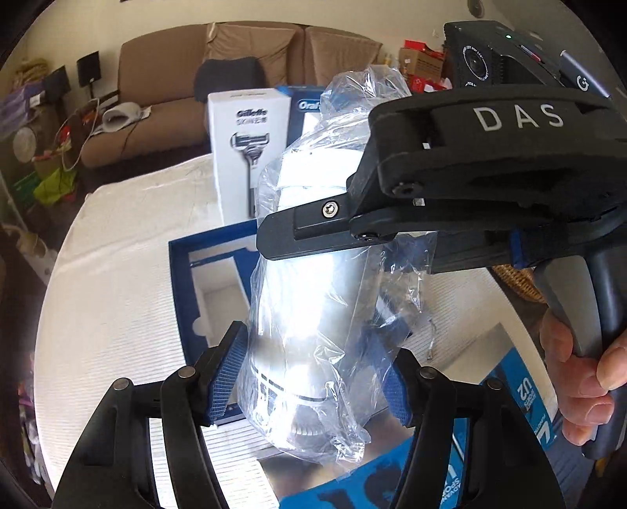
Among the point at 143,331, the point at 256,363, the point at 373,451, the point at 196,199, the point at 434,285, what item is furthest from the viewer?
the point at 196,199

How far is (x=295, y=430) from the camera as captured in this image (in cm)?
11.1

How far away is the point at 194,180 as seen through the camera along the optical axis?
43.5 centimetres

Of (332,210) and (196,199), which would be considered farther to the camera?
(196,199)

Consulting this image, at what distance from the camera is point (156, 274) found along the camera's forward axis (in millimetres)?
288

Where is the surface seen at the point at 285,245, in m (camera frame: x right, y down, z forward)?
(-0.009, -0.005, 0.092)

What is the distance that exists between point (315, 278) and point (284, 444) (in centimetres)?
10.3

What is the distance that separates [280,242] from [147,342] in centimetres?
24.9

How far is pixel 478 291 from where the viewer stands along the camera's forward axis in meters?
0.310

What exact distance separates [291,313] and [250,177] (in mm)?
262

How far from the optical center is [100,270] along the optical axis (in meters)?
0.279

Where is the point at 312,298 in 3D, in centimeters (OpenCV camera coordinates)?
(0.2, 1.6, 10.1)

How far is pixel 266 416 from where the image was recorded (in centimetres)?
11.7

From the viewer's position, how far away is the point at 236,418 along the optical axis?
0.191 meters

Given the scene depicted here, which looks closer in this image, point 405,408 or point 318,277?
point 405,408

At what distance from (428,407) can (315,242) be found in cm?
6.9

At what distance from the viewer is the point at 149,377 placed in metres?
0.205
